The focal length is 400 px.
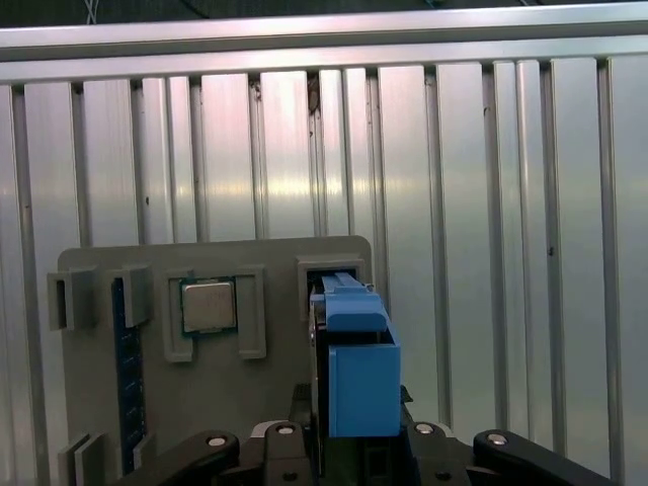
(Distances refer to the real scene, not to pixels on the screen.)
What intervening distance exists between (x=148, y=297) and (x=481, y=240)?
0.743 feet

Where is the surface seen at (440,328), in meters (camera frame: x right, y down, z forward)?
(0.083, 0.056, 0.278)

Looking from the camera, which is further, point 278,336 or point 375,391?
point 278,336

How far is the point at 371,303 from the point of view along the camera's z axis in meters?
0.124

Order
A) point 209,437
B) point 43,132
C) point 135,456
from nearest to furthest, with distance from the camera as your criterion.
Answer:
point 209,437, point 135,456, point 43,132

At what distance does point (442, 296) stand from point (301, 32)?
0.669ft

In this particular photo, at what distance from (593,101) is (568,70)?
28 millimetres

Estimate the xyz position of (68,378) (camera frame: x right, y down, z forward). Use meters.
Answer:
(-0.169, 0.087, 0.265)

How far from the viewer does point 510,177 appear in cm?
27.6

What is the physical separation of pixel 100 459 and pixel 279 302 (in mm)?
157

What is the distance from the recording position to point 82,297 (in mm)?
251

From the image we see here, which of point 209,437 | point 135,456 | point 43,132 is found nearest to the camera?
point 209,437

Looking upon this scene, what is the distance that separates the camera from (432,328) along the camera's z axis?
276 millimetres

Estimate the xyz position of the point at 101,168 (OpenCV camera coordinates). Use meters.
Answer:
(-0.150, -0.054, 0.271)

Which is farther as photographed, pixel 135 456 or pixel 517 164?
pixel 517 164

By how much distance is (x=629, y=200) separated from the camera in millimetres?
277

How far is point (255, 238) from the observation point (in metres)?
0.273

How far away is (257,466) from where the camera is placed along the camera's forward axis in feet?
0.338

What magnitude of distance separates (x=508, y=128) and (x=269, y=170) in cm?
16.7

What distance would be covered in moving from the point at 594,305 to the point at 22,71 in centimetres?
42.4

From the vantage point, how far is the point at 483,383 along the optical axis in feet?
0.910

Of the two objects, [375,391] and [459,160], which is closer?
[375,391]

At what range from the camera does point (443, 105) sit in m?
0.274
